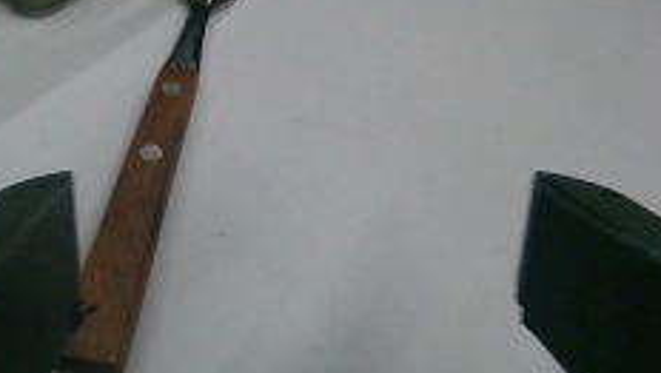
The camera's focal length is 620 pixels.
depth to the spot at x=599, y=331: 0.08 metres.
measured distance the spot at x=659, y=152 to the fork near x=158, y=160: 0.17 metres.
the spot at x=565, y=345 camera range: 0.09 metres.
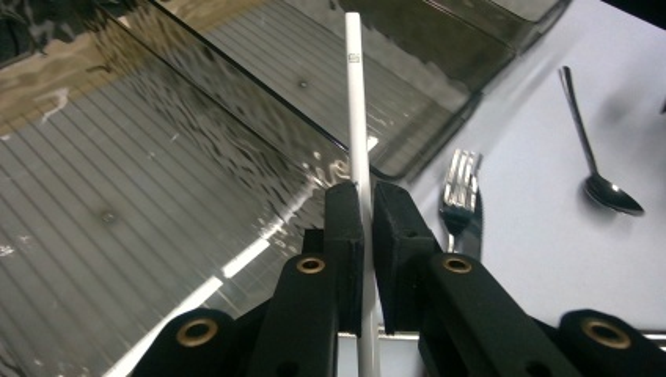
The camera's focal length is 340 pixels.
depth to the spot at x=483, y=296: 0.06 metres.
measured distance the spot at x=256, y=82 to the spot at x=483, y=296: 0.17 metres.
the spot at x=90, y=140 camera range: 0.24 metres.
